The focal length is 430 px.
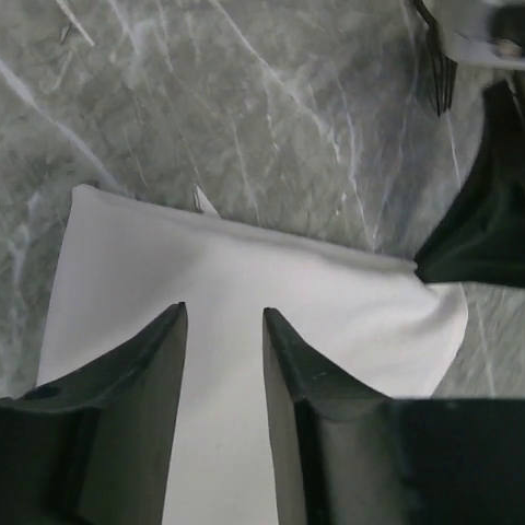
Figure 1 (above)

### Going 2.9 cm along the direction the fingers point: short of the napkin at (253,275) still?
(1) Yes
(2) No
1

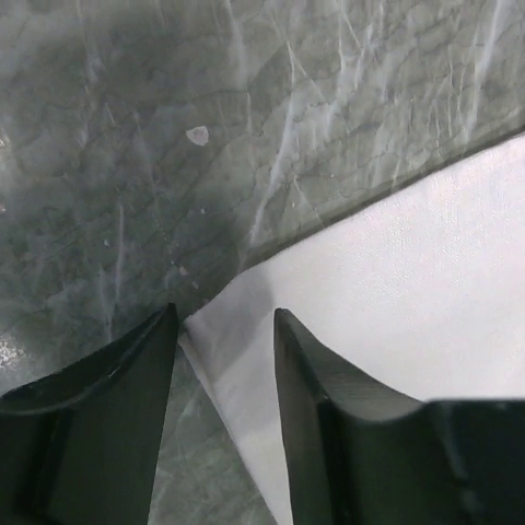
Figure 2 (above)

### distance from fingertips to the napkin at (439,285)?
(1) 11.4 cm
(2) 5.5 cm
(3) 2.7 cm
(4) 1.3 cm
1

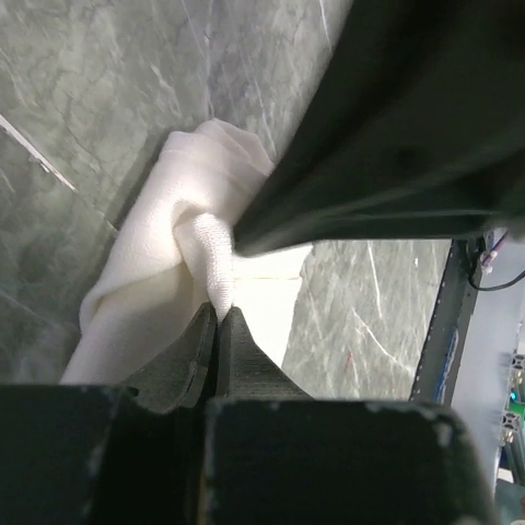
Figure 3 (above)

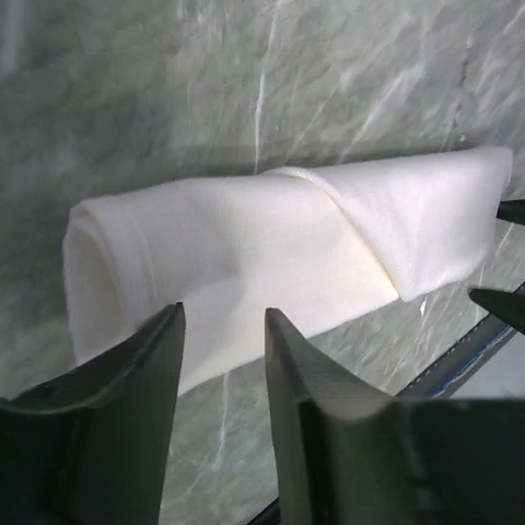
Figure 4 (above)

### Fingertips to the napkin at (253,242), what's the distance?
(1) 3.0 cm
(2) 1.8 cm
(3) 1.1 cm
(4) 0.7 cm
1

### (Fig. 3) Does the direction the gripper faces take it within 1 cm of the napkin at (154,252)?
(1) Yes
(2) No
2

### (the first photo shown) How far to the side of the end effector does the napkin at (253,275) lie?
Right by 1.2 cm

